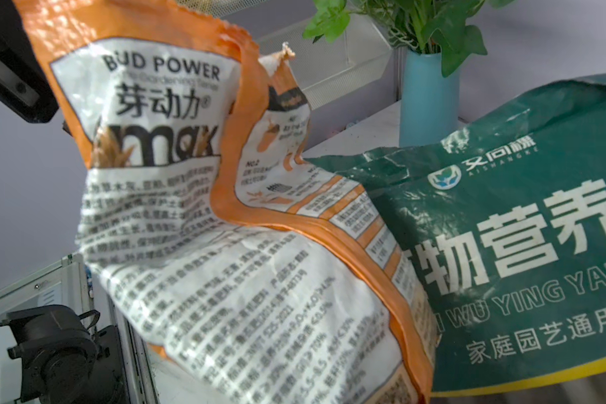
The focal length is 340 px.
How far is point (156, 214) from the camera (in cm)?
8.9
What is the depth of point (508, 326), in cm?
18.3
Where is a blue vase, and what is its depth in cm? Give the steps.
Position in the image: (432, 94)
Edge pixels: (402, 98), (458, 101)
Size in the image = √((458 − 402)² + (101 − 98)²) = 56 px
True size ≈ 8.1 cm
Depth = focal length × true size ÷ size in the image = 340 × 8.1 ÷ 56 = 49.2 cm
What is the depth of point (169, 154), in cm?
8.7
